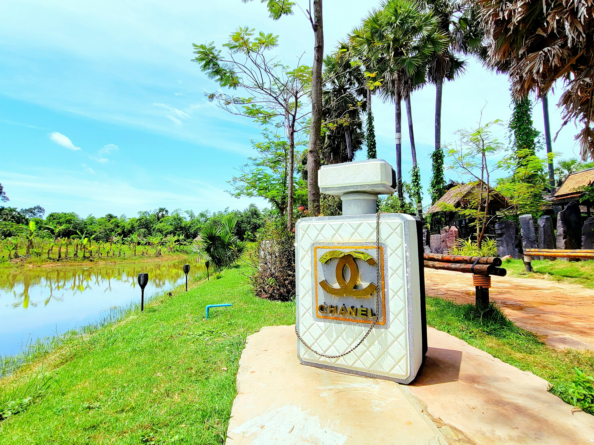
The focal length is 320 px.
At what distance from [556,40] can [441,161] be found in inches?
418

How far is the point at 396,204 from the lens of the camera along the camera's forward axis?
47.0 ft

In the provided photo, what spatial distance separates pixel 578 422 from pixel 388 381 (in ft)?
3.96

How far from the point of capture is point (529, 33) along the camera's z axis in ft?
26.5

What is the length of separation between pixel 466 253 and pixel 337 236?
6745 mm

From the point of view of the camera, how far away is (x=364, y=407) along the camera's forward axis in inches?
83.9

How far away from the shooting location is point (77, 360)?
13.9 feet

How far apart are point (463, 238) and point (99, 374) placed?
1528 centimetres

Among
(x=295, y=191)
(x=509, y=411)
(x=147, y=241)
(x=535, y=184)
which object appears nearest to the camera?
(x=509, y=411)

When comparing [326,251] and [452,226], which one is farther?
[452,226]

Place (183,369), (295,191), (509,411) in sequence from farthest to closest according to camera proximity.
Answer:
(295,191), (183,369), (509,411)

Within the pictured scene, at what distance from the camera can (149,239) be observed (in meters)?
35.1

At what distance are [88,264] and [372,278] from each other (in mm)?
26891

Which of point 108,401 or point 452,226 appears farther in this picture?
point 452,226

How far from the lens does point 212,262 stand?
16084 mm

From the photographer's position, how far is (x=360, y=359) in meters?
2.68

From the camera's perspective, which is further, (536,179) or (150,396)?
(536,179)

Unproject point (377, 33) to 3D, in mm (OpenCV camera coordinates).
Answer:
(3766, -8766, 14718)

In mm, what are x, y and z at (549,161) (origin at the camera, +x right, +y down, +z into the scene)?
(11638, -2813, 14132)

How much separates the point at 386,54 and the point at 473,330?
1514 cm

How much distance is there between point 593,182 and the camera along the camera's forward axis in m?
12.5

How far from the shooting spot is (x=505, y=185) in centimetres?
1267

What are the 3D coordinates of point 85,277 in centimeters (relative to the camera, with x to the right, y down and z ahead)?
(-1099, 289, 1753)
